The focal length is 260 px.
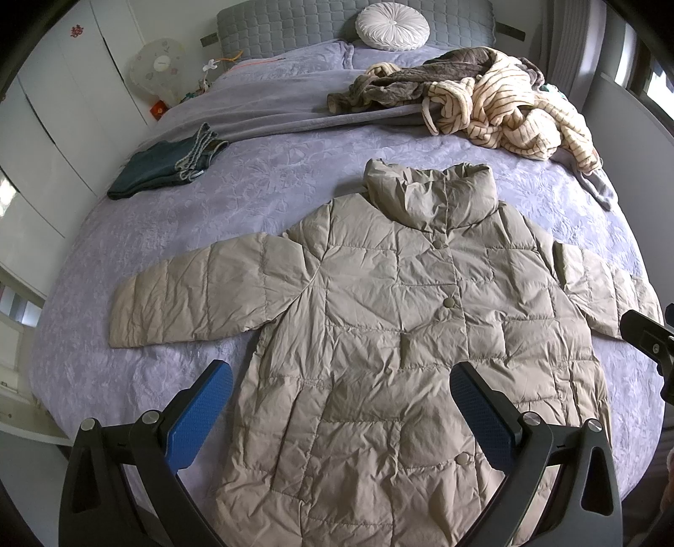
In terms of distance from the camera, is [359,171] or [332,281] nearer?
[332,281]

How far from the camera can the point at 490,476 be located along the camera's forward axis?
184 mm

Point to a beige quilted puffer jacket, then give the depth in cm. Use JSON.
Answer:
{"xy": [404, 319], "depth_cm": 31.4}

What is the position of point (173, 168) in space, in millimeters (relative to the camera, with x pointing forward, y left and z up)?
(494, 399, 289)

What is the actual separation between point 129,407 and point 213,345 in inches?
7.71

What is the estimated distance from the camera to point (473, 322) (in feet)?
0.949

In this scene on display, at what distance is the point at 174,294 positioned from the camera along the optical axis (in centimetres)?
35.6

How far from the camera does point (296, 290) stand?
0.340 m

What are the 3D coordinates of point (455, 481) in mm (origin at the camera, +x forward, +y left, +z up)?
(187, -120, -198)

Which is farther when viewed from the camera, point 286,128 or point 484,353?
point 286,128

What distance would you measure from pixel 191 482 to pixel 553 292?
564 millimetres

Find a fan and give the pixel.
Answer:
[157,70]

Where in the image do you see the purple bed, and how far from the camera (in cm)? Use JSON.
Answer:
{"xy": [261, 180], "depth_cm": 48.0}

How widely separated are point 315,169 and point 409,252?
0.263 metres

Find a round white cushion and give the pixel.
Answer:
(391,23)

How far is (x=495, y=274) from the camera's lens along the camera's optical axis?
0.322 metres

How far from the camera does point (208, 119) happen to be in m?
0.624

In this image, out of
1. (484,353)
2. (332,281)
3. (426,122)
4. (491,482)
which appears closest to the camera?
(491,482)

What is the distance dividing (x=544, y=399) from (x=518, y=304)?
0.134 metres

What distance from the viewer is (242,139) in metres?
0.586

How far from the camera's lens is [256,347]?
32.6 cm
